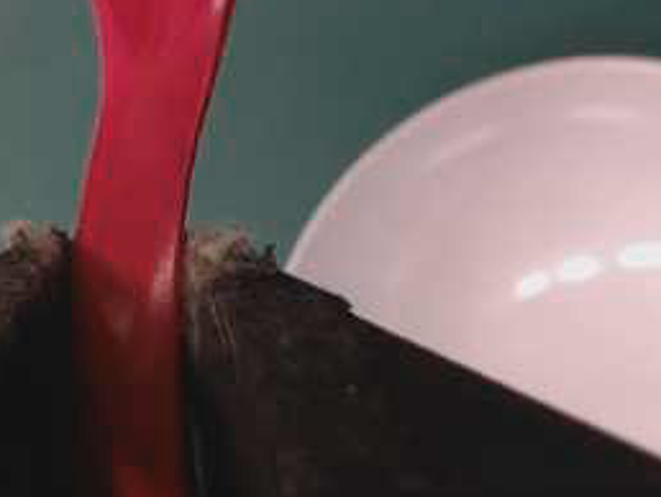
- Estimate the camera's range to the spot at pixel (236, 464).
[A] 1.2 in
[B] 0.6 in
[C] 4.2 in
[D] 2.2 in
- [C] 4.2 in
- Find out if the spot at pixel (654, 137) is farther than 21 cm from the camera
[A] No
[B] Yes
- [B] Yes
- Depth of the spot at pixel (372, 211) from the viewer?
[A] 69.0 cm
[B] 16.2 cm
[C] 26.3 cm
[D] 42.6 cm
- [D] 42.6 cm
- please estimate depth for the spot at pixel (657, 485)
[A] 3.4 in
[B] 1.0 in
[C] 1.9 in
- [A] 3.4 in
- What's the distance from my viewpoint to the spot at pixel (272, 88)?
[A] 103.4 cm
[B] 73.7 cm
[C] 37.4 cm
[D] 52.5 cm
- [D] 52.5 cm
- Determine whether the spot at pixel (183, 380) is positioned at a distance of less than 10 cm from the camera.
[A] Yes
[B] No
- [B] No
